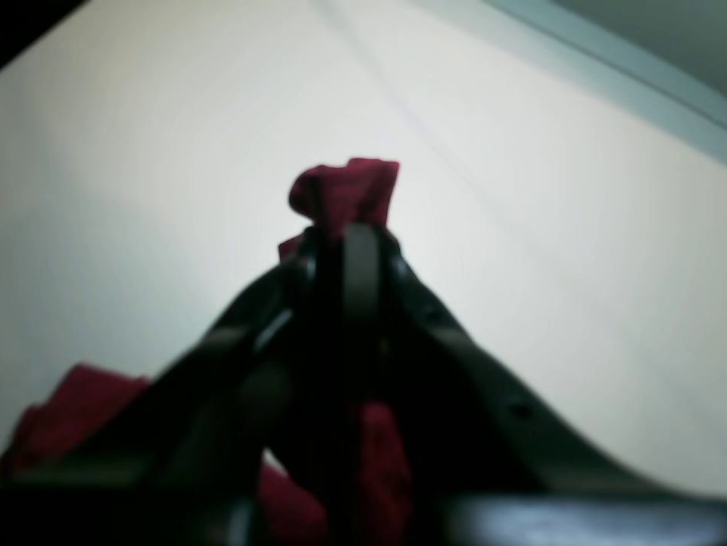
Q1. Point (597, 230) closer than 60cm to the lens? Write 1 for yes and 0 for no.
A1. 1

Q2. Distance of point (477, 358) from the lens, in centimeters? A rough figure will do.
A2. It's about 7cm away.

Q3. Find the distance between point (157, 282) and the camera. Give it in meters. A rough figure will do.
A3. I'd estimate 0.25m.

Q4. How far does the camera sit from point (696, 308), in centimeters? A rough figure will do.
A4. It's about 35cm away.

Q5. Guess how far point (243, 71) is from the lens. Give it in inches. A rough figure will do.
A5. Point (243, 71) sits about 13in away.

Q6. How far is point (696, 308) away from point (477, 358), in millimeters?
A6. The distance is about 374mm.

